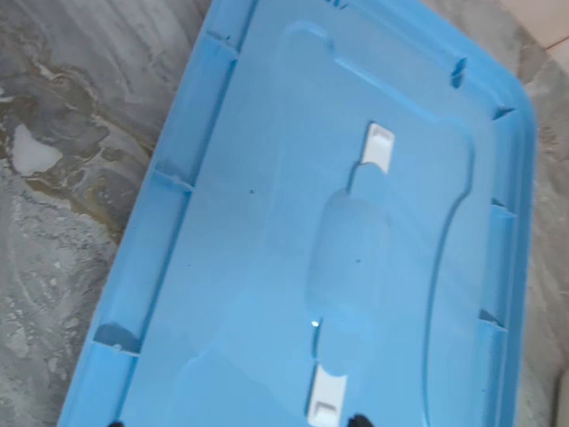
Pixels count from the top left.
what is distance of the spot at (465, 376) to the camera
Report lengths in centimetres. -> 25.9cm
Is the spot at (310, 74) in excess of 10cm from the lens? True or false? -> true
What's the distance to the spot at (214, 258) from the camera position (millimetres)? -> 190mm
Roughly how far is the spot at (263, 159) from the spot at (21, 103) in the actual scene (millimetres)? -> 118mm
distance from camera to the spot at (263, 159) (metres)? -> 0.212m
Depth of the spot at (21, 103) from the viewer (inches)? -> 6.4in
